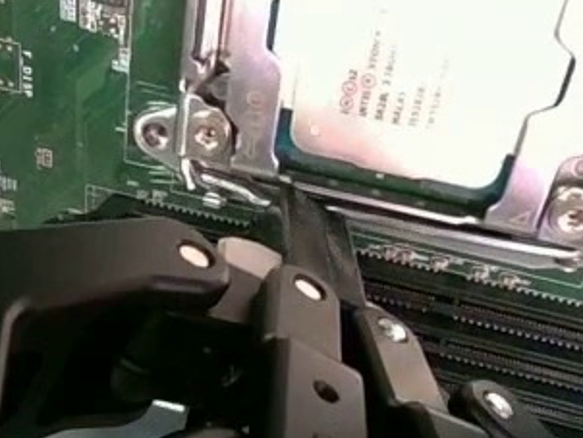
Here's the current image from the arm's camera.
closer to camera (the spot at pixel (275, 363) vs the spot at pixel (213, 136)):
spot at pixel (275, 363)
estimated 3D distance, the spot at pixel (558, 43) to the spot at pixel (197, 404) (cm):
8.2
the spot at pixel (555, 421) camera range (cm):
16.7
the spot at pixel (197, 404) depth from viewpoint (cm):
11.3
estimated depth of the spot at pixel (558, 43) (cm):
13.0
